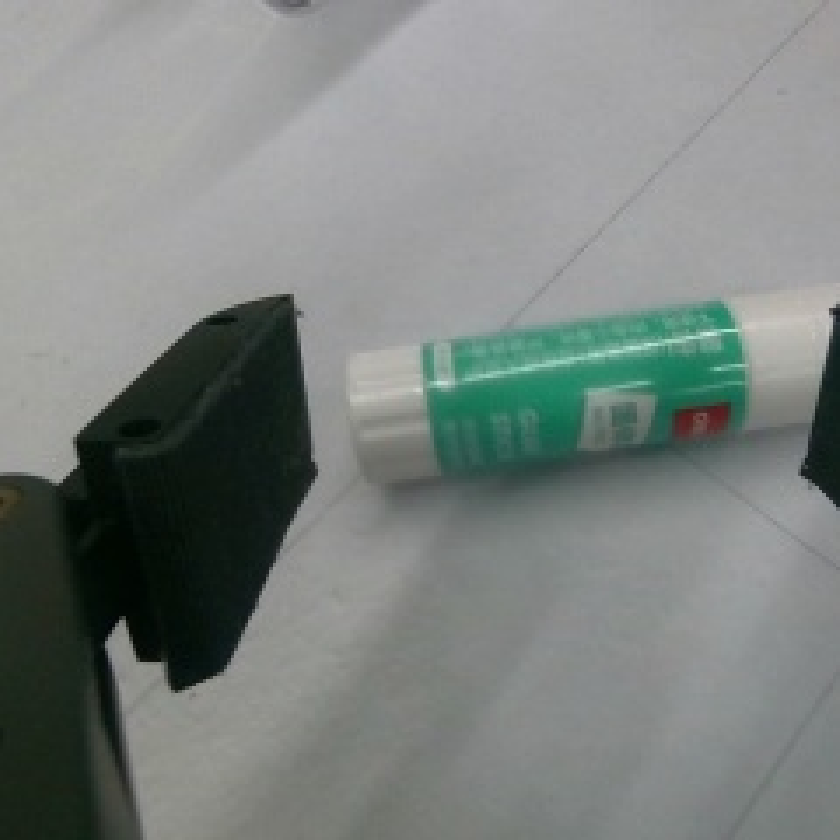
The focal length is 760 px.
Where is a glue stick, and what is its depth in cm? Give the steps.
Pixel: (519, 397)
Edges: (601, 320), (619, 445)
Span in the image = √((619 − 601)² + (445 − 320)²) = 126 px
Real span ≈ 2.3 cm
Distance = focal length × real span ÷ span in the image = 760 × 2.3 ÷ 126 = 13.9 cm
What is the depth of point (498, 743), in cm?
13.4
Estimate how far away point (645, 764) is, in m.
0.13
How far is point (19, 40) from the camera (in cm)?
21.3
